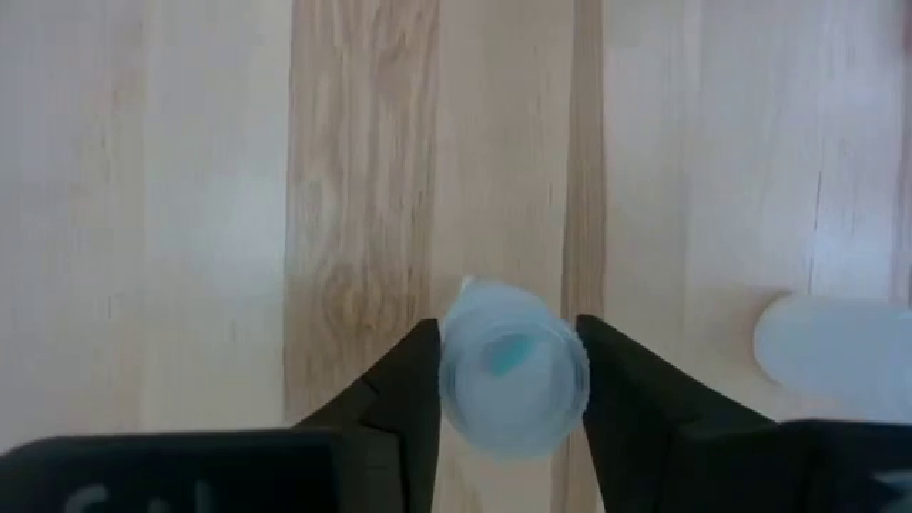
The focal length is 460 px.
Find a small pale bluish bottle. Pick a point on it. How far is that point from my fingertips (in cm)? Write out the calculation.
Where the fingertips would meet: at (503, 342), depth ~ 11.0 cm
Small pale bluish bottle: at (512, 374), depth ~ 9.1 cm
Ahead = object depth - fingertip depth = 9.1 - 11.0 = -1.9 cm
Right of the fingertips ~ 0.0 cm
Down from the fingertips ~ 0.3 cm
Distance = sqrt(ahead**2 + right**2 + down**2) = sqrt((-1.9)**2 + 0.0**2 + 0.3**2) = 1.9 cm
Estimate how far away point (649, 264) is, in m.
0.158
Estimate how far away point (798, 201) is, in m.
0.162
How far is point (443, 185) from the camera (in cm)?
15.0
